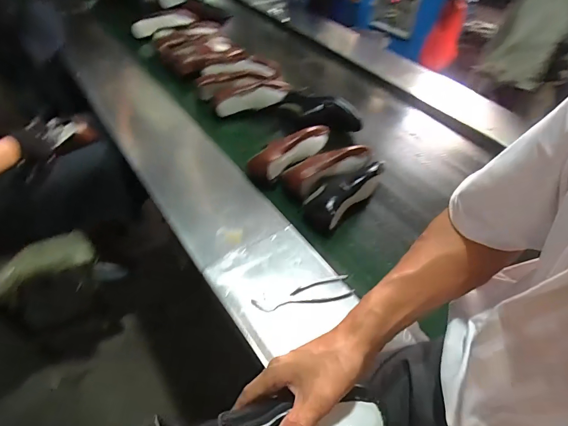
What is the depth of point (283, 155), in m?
0.916
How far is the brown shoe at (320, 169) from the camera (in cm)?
92.1
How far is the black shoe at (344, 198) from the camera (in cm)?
87.5
